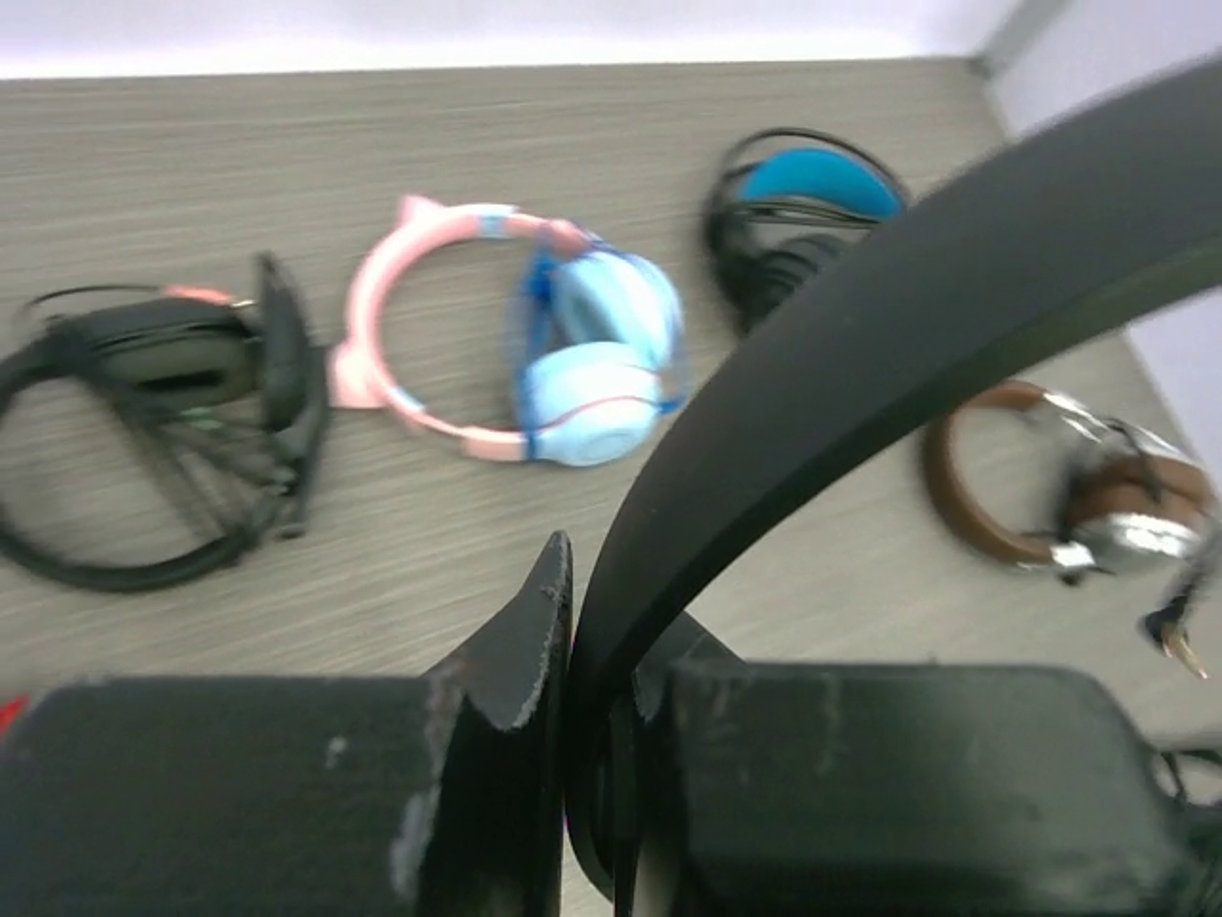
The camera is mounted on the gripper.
Would a person carrying the headphones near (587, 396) over to the black headset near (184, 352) have to move it toward the right or the left side of the photo?
left
With an aperture of 50 cm, is the gripper too narrow for the headphones? (Y/N)
N
